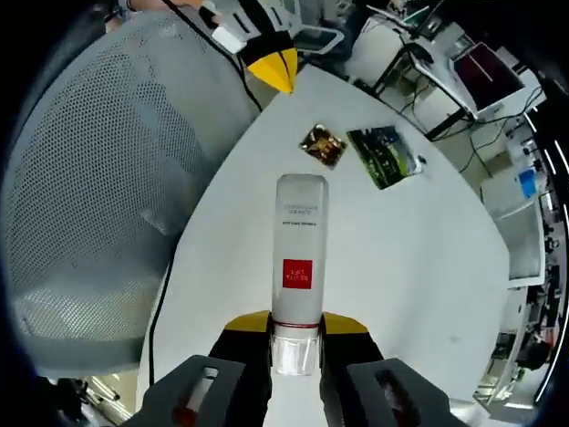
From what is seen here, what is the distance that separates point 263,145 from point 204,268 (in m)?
0.181

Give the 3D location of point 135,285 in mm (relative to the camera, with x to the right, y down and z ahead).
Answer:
(-188, 85, 175)

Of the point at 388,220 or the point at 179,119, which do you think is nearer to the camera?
the point at 179,119

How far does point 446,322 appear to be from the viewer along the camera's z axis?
0.822ft

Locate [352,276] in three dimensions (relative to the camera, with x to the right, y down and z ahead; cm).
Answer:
(9.1, 8.4, 23.7)

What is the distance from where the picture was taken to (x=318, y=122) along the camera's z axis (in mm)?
295

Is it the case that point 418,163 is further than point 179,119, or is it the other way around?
point 418,163

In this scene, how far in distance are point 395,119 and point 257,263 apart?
414 millimetres

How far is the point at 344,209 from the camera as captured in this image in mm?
261

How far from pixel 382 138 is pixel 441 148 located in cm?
217.6

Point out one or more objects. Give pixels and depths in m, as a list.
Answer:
- white bottle (299, 252): 0.093 m

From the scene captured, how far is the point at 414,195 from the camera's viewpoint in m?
0.300

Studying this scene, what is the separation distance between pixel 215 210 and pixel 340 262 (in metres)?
0.172

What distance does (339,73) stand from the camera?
52.37 inches

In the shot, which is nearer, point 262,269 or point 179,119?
point 179,119

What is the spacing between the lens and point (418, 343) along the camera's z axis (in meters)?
0.229

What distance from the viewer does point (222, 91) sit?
0.664ft

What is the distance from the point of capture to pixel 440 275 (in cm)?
27.2
